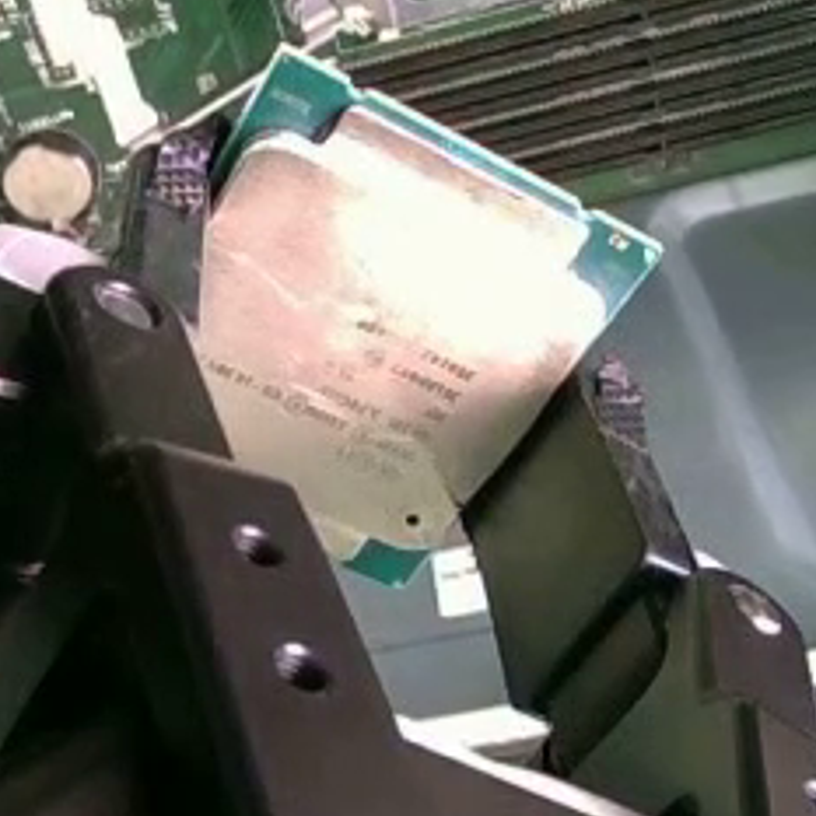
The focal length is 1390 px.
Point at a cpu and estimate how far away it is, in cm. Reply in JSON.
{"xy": [415, 341], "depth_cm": 14.8}
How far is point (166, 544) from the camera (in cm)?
8.8
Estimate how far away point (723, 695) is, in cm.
10.7
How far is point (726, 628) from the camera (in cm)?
11.7
